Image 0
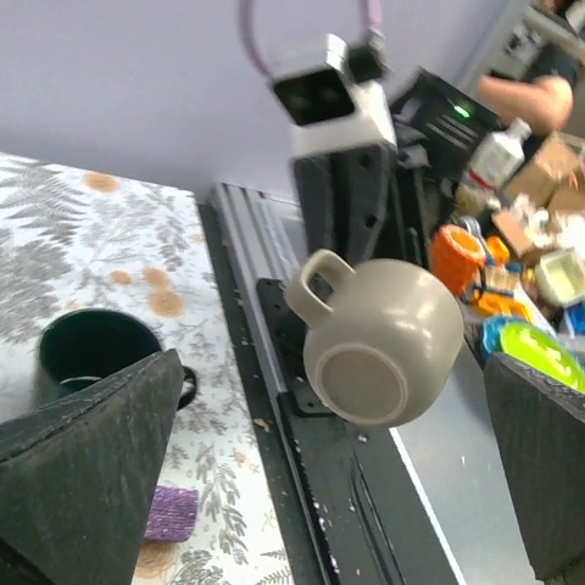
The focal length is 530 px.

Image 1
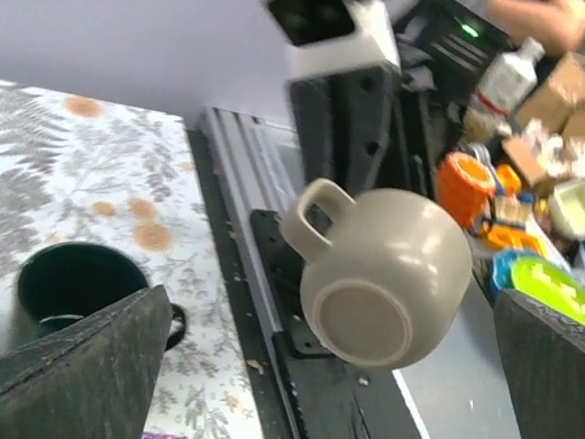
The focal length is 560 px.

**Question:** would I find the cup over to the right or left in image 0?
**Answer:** Right

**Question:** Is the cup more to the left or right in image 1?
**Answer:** Right

